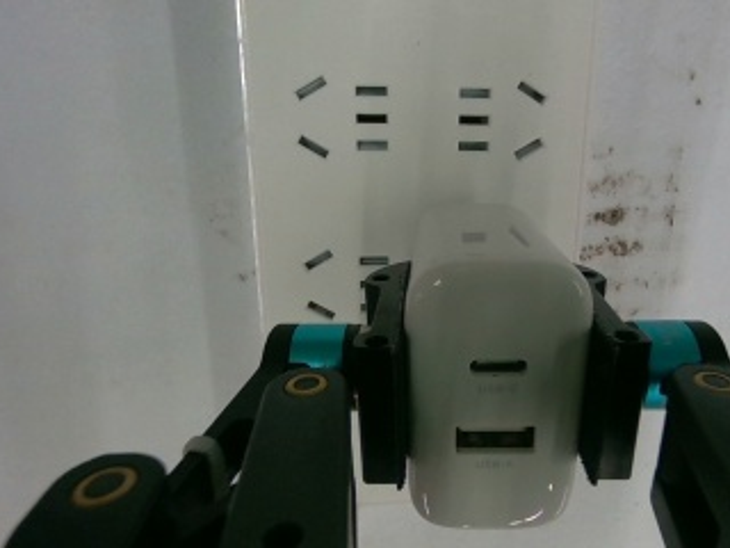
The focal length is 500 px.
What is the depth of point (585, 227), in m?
0.163
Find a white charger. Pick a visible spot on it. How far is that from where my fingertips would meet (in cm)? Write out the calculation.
Where the fingertips would meet: at (467, 302), depth ≈ 11.2 cm
White charger: at (498, 300), depth ≈ 7.8 cm
Forward = object depth − fingertip depth = 7.8 − 11.2 = -3.4 cm
Right of the fingertips ≈ 0.2 cm
Down from the fingertips ≈ -0.2 cm
Distance = √(forward² + right² + down²) = √((-3.4)² + 0.2² + (-0.2)²) = 3.4 cm
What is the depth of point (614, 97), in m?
0.154
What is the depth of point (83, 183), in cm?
14.4
